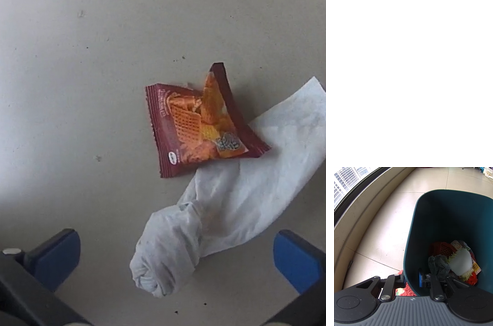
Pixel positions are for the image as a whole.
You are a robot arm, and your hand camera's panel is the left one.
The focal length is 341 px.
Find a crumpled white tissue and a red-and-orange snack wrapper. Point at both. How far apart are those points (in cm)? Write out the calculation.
Crumpled white tissue: at (231, 190), depth ≈ 20.4 cm
Red-and-orange snack wrapper: at (199, 128), depth ≈ 19.7 cm
Offset across the image ≈ 4.2 cm
Depth offset = 20.4 - 19.7 = 0.7 cm
Total distance = √(offset across the image² + depth offset²) = √(4.2² + 0.7²) = 4.3 cm
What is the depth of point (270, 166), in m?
0.196
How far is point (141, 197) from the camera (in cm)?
22.2
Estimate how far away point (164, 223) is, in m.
0.191
